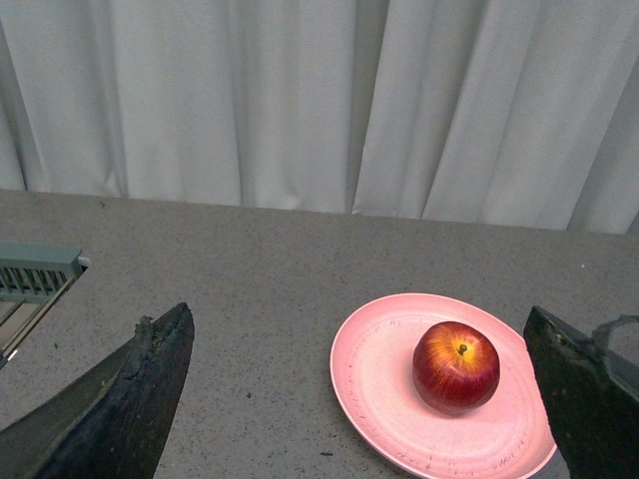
Question: Starting at the middle of the photo, does the path to the apple at pixel 455,359 head towards or away from the left border?
Answer: away from

Question: Suppose the apple at pixel 455,359 gets nudged to the left in the picture; would it end up more centred?
Answer: yes

